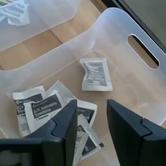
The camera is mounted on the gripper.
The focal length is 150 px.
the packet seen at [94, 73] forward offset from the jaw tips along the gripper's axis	13 cm.
